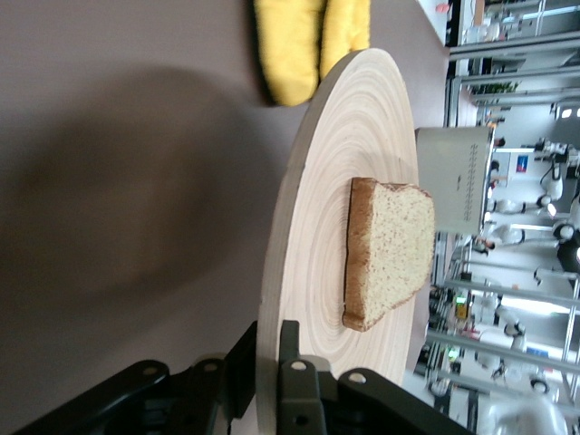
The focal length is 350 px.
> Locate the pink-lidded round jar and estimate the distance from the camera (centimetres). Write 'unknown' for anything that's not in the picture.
unknown
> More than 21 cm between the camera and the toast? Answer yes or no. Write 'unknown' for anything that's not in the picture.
Yes
